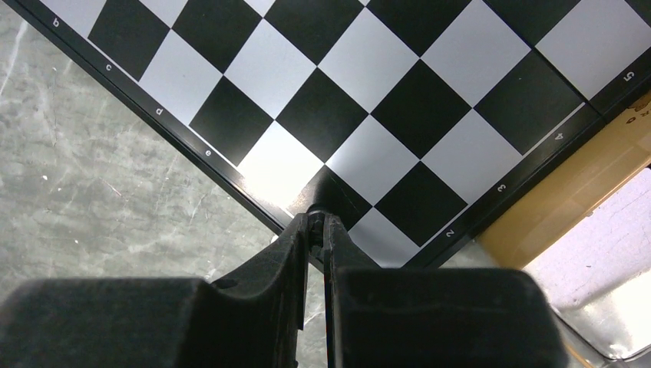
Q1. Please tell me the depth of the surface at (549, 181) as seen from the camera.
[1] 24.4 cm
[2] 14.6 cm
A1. 2

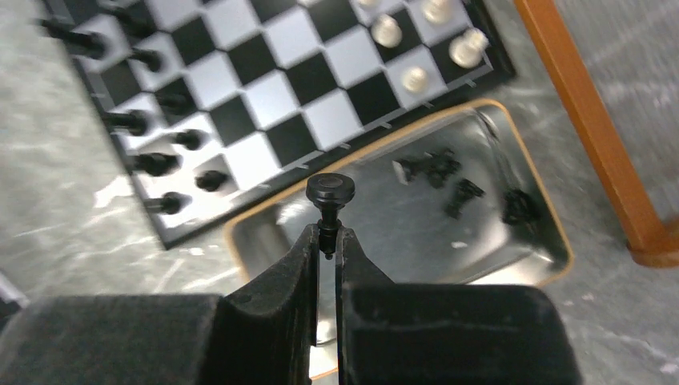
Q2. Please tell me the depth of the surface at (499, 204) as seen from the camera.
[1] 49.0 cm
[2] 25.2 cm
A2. 2

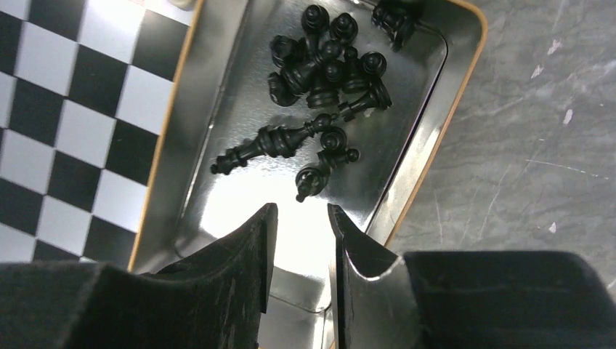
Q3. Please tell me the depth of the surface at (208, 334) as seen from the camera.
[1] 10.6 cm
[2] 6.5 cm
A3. 2

